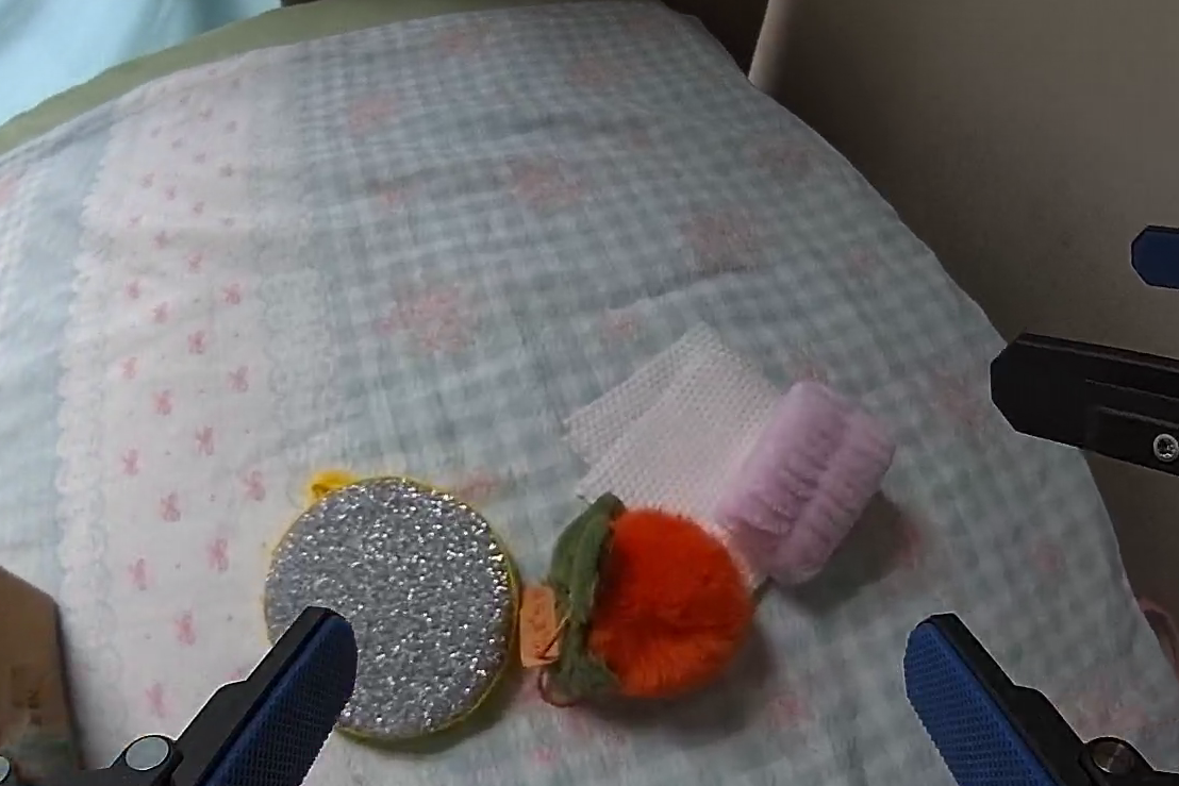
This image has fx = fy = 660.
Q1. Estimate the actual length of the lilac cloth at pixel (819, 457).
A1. 0.076 meters, roughly.

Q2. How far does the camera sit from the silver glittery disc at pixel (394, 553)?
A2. The silver glittery disc at pixel (394, 553) sits about 0.244 meters away.

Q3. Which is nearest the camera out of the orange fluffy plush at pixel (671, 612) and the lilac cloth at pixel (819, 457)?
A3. Should be the orange fluffy plush.

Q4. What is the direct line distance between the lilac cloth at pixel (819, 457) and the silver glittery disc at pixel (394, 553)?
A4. About 0.172 meters, straight-line.

